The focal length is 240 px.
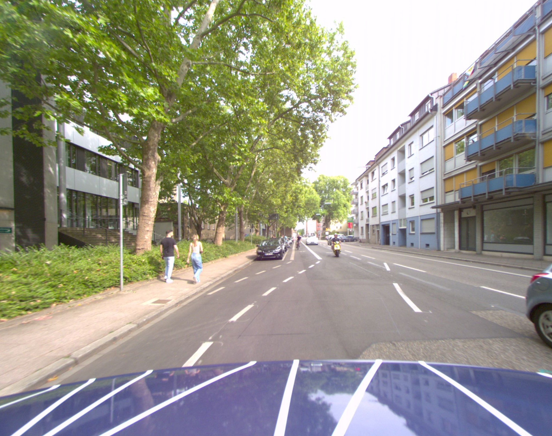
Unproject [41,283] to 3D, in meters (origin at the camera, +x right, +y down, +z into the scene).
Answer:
(-5.26, 1.51, 5.94)

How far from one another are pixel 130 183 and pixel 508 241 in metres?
38.6

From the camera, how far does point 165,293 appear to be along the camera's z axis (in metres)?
7.38

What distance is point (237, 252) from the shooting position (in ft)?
68.8

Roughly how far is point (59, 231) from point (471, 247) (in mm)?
26516

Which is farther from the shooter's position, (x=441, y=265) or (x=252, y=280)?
(x=441, y=265)

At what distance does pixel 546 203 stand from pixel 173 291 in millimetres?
17334

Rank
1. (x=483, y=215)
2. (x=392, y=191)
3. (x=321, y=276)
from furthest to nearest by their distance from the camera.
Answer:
(x=392, y=191), (x=483, y=215), (x=321, y=276)

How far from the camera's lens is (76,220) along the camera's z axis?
71.1 ft

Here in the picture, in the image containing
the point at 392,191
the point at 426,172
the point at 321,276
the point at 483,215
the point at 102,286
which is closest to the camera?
the point at 102,286

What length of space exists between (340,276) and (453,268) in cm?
617

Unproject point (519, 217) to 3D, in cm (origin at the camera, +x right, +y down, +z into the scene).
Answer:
(1632, -2, 1498)

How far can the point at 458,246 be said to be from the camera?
684 inches

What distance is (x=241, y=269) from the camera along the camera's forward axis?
12.8 meters

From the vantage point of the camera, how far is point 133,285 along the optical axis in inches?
305

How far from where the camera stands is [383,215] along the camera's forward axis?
33440 millimetres

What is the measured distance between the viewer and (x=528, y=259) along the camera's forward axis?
3.20 meters

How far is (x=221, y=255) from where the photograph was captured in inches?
644

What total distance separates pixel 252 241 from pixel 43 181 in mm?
22801

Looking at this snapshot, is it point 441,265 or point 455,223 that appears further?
point 455,223

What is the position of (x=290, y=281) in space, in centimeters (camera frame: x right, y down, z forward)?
(60, 239, 894)

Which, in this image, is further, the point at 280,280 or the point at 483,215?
the point at 483,215

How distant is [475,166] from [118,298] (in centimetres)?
2108
